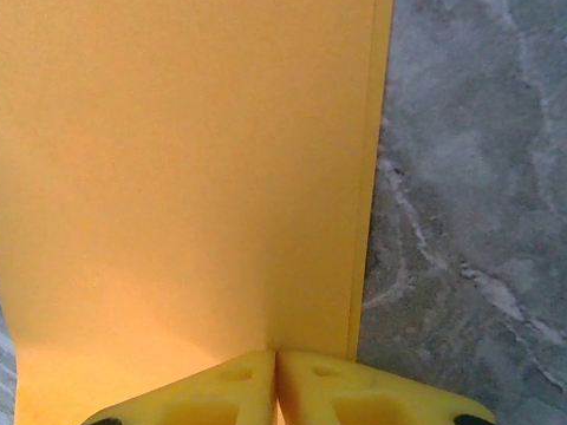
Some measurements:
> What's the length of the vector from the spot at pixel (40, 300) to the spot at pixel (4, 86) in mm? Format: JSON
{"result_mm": 55}
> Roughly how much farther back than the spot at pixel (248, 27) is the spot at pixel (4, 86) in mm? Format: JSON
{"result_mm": 27}
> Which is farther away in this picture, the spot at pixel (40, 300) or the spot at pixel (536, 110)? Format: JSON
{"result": "spot at pixel (40, 300)"}
